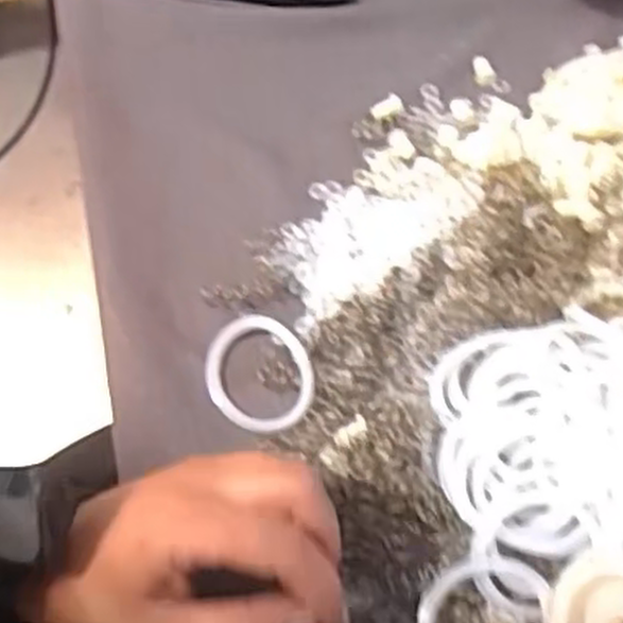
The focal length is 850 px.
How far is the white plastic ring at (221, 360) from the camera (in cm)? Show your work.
Opposite edges: (259, 313), (259, 436)
Physical size: about 5.8 cm
Size in the image = 436 - 313 = 123 px
Distance from the camera = focal length * physical size / size in the image = 850 * 5.8 / 123 = 40.1 cm
